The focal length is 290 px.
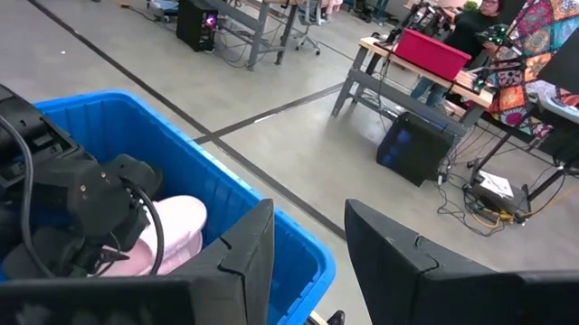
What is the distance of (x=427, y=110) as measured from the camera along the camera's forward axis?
2.608 meters

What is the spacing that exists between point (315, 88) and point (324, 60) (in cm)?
117.3

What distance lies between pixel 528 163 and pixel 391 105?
6.904 ft

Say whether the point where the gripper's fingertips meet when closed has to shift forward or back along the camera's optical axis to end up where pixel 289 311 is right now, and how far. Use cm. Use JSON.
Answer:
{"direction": "forward", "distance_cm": 26.4}

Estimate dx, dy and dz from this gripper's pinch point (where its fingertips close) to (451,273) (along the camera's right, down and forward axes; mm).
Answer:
(23, 4, -50)

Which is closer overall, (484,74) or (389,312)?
(389,312)

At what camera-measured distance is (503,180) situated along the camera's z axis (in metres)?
2.886

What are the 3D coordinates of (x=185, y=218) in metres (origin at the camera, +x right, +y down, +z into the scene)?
(-0.179, 0.104, 0.518)

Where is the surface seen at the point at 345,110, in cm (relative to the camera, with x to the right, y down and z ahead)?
(67.6, -58.3, 347.0)

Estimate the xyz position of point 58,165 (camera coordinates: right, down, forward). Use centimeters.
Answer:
(-23.0, 0.6, 29.3)

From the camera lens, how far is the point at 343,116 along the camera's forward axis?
3.337 meters

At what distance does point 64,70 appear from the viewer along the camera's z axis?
8.152 feet

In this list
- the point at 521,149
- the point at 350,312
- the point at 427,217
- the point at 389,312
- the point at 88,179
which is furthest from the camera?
the point at 521,149

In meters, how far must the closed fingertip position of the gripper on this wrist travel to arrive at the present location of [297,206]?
1.977

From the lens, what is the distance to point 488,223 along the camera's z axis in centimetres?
254.8

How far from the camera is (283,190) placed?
7.034ft

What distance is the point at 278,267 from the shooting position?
51.6cm

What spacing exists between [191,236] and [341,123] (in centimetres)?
284.6

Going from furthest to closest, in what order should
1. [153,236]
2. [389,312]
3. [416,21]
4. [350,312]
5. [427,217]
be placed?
[416,21] > [427,217] > [350,312] > [153,236] > [389,312]

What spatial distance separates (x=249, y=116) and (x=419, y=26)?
1.876 meters

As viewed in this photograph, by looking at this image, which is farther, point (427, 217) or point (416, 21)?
point (416, 21)

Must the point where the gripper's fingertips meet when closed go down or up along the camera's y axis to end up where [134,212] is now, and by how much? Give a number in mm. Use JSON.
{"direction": "down", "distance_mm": 48}

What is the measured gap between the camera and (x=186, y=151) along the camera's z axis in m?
0.554

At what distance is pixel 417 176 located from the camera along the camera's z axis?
2.663 meters

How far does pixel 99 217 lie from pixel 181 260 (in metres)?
0.263

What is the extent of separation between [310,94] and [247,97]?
0.870 metres

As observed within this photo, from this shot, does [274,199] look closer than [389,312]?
No
